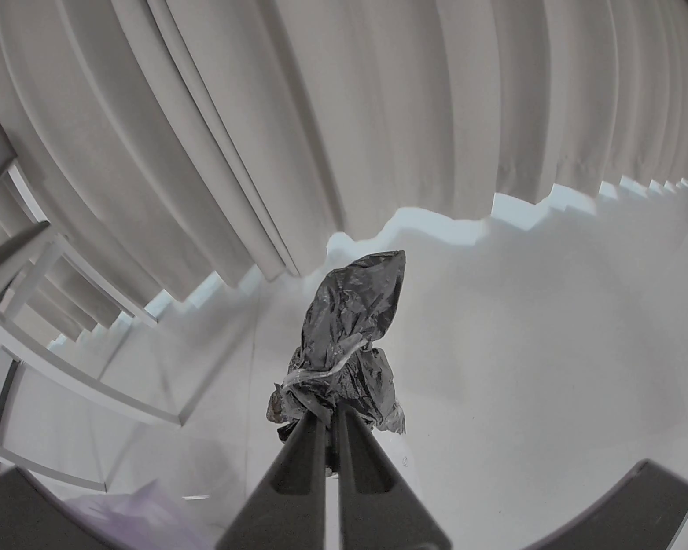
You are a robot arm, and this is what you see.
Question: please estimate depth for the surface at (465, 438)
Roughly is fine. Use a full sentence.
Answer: Measured from the camera, the surface at (465, 438) is 24 centimetres away.

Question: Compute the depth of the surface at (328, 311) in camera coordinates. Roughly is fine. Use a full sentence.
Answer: The image puts the surface at (328, 311) at a depth of 9 centimetres.

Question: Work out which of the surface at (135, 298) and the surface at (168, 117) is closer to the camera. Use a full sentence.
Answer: Between the surface at (135, 298) and the surface at (168, 117), the one that comes first in depth is the surface at (168, 117).

